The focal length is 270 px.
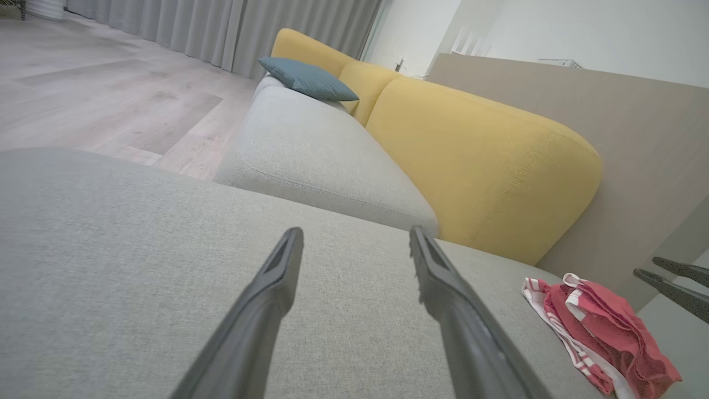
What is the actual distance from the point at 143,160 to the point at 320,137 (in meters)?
0.71

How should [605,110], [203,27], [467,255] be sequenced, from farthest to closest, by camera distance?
[203,27] > [605,110] > [467,255]

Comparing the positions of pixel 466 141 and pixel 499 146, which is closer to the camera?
pixel 499 146

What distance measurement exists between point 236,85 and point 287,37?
0.69 metres

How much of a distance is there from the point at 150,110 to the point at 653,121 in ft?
6.49

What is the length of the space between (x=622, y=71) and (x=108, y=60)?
2.90 meters

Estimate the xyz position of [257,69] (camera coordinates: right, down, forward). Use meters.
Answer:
(-1.183, -1.729, 3.267)

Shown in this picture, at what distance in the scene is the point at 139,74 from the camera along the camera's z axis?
1.78 metres

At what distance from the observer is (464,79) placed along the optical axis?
4.603ft

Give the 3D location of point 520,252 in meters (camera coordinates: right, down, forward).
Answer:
(0.464, 0.117, 0.747)

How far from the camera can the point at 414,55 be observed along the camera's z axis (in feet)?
6.58

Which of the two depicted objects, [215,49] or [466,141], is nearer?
[466,141]

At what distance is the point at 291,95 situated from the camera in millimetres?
1261

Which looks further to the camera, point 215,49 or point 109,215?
point 215,49

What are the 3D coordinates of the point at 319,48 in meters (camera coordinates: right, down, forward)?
(-0.332, -1.545, 2.544)

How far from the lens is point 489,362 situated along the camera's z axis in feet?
0.18

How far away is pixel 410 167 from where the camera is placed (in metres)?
1.02

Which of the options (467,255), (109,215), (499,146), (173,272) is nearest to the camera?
(173,272)

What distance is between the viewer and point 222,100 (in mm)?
2057

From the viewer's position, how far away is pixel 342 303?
0.26 m

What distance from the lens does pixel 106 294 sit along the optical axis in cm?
18.2

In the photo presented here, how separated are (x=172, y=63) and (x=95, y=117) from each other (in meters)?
1.71

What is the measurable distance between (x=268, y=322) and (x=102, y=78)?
2.15 meters
